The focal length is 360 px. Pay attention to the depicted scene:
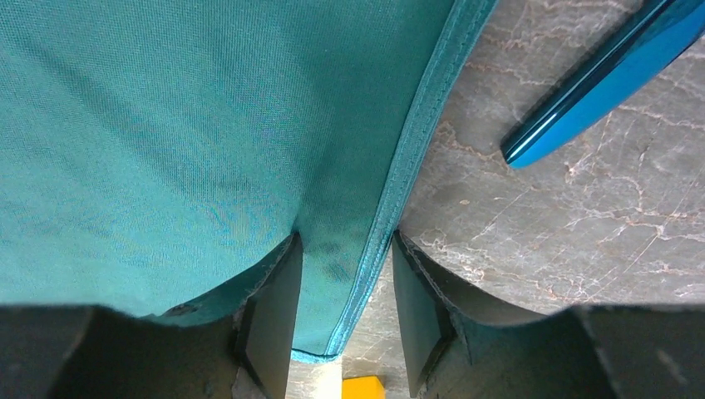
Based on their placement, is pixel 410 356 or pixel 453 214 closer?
pixel 410 356

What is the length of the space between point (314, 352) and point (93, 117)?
16.4cm

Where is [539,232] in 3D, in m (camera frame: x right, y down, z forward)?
(0.078, 0.013, 0.149)

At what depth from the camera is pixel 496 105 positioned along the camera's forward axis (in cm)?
11.0

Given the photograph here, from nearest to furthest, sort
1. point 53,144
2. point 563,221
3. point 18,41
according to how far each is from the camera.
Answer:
1. point 18,41
2. point 53,144
3. point 563,221

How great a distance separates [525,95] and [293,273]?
3.60 inches

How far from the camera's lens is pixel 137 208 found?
13.8 centimetres

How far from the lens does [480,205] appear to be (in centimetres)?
13.8

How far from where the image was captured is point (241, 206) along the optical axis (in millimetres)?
137

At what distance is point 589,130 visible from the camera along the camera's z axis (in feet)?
0.38

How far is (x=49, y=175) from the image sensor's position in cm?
12.7

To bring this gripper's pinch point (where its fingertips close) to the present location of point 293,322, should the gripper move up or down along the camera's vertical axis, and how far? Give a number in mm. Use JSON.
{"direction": "down", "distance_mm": 24}

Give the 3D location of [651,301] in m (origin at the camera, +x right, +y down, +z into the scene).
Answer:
(0.155, 0.052, 0.183)

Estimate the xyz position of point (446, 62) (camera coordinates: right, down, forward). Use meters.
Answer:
(0.026, -0.038, 0.099)

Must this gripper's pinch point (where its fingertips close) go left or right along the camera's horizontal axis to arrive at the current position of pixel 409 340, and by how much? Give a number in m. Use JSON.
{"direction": "right", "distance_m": 0.019}

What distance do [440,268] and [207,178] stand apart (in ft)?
0.28

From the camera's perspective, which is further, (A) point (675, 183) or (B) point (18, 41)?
(A) point (675, 183)

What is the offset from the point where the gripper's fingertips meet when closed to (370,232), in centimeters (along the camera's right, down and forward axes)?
(1.0, -0.4, -0.3)

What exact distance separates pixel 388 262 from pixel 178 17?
0.12m

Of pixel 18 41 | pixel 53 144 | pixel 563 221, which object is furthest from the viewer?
pixel 563 221

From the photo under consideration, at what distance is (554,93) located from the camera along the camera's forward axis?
10.7 centimetres

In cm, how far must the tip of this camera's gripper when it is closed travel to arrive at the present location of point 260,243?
3.6

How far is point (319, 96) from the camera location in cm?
10.7

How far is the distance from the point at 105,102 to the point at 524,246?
16.5 centimetres

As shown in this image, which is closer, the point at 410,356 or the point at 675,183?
the point at 410,356

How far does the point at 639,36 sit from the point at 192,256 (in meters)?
0.17

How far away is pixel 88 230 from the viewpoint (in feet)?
0.48
